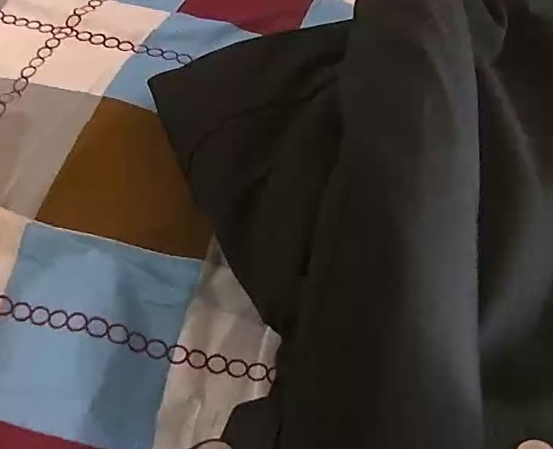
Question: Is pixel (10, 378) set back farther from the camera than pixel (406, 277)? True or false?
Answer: True

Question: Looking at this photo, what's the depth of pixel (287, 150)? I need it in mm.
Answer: In this image, the depth of pixel (287, 150) is roughly 186 mm.

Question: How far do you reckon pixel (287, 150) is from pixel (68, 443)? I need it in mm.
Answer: The segment joining pixel (287, 150) and pixel (68, 443) has a length of 135 mm.

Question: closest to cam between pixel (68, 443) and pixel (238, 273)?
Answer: Looking at pixel (68, 443) and pixel (238, 273), the camera sits closer to pixel (68, 443).

